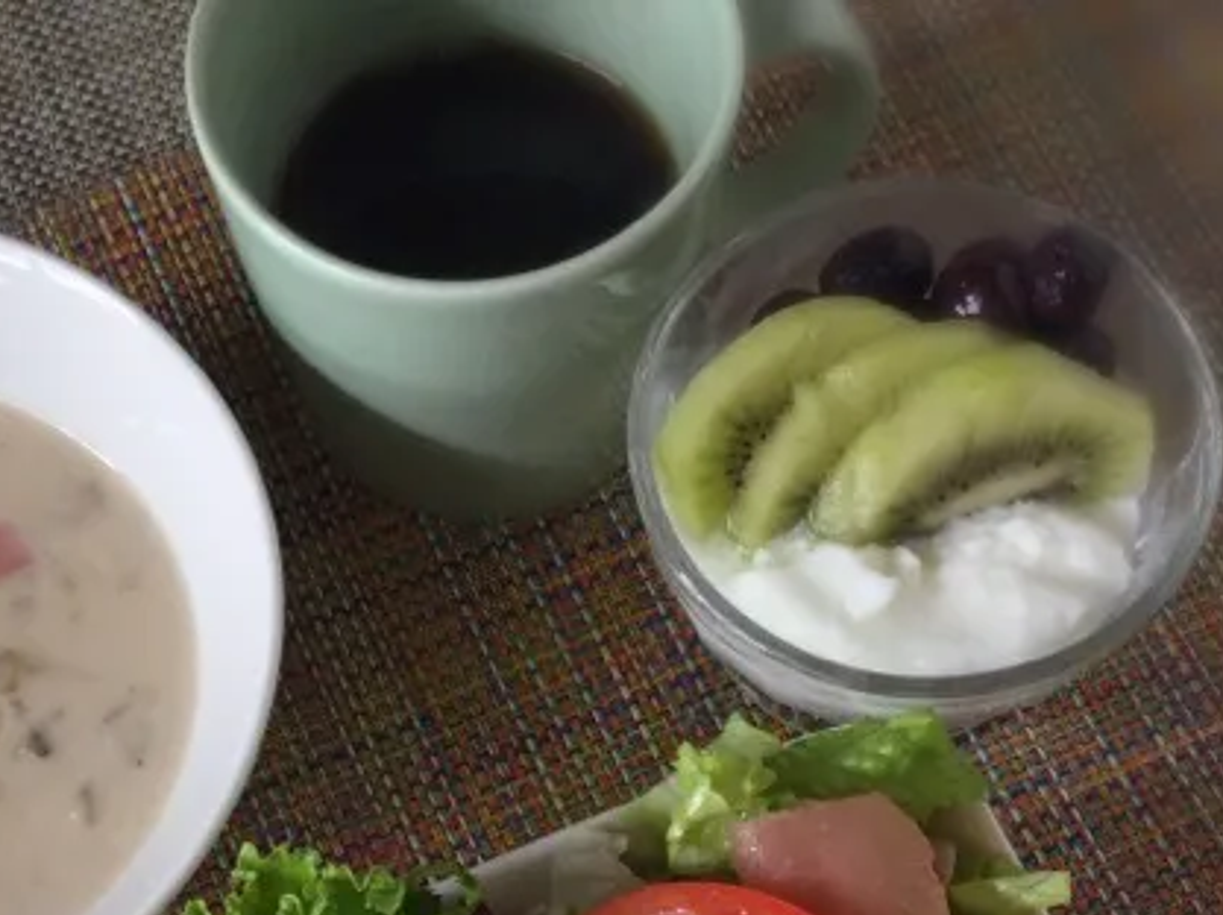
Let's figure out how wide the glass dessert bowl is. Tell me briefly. I'd estimate 93 mm.
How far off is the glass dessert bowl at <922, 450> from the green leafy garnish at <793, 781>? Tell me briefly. approx 55 mm
